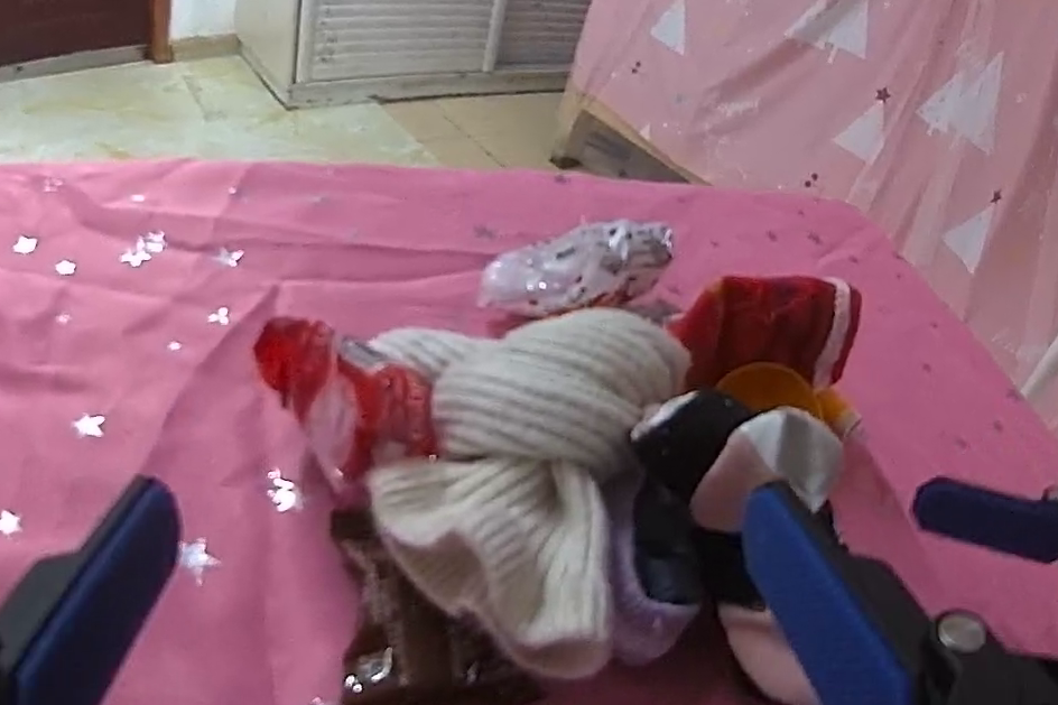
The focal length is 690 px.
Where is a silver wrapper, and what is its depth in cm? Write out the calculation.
Pixel: (574, 268)
Edge pixels: (481, 279), (671, 259)
Span in pixels = √((671 - 481)² + (279 - 259)²) = 191 px
True span ≈ 7.4 cm
Depth = focal length · true span / span in pixels = 690 · 7.4 / 191 = 26.7 cm
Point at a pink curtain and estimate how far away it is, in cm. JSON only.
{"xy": [955, 21], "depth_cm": 111.9}
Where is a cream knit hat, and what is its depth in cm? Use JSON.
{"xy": [540, 470], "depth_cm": 14.9}
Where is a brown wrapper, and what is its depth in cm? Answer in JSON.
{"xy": [417, 660], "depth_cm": 14.3}
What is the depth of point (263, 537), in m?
0.178
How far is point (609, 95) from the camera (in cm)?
189.5
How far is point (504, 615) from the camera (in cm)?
12.6
